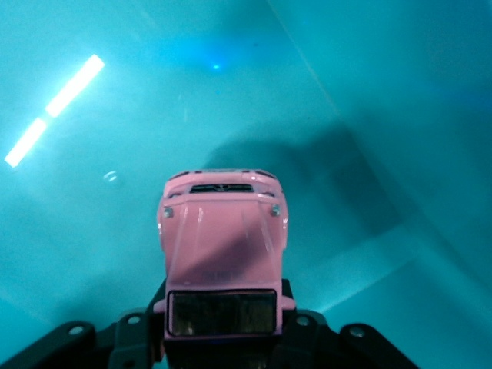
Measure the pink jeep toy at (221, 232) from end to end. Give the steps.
Real size ≈ 6.5 cm
Opposite edges: (219, 169), (225, 337)
Size in the image = √((225 − 219)² + (337 − 169)²) = 168 px
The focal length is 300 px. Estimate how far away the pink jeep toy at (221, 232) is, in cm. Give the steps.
Distance from the camera = focal length × real size / size in the image = 300 × 6.5 / 168 = 11.6 cm
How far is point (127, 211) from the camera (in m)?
0.164
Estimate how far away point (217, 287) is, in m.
0.112
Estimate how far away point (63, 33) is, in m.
0.128
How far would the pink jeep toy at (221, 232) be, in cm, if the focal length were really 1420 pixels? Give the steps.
Distance from the camera = focal length × real size / size in the image = 1420 × 6.5 / 168 = 54.9 cm
